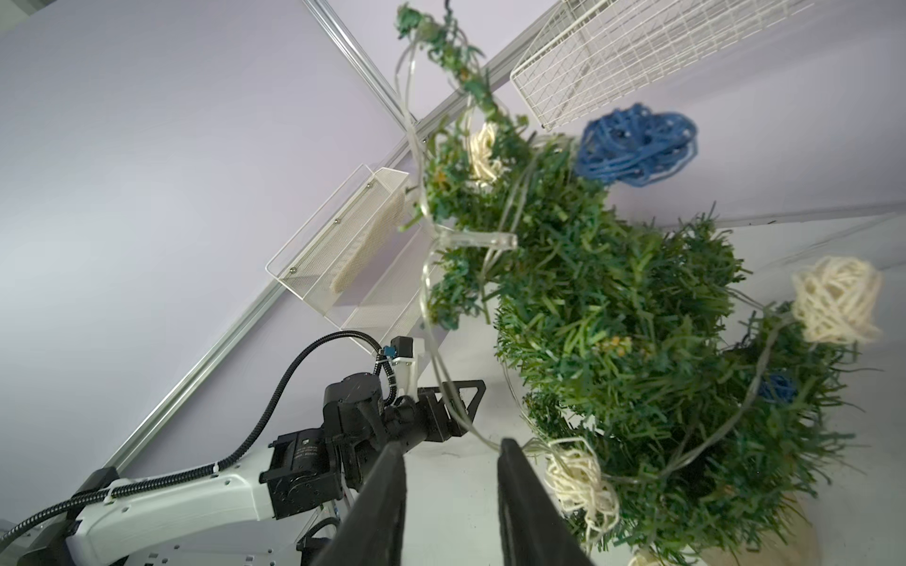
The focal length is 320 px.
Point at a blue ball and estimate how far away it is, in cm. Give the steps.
Location: (638, 147)
Edge pixels: (581, 135), (691, 158)
Apparent size = √((691 - 581)² + (158 - 135)²) = 112 px
Actual size ≈ 3.2 cm
Distance from the camera = focal length · actual size / apparent size = 320 · 3.2 / 112 = 9.1 cm
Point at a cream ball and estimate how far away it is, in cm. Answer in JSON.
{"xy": [577, 480], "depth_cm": 16.5}
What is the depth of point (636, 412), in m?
0.154
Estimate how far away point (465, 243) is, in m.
0.109
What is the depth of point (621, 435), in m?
0.169
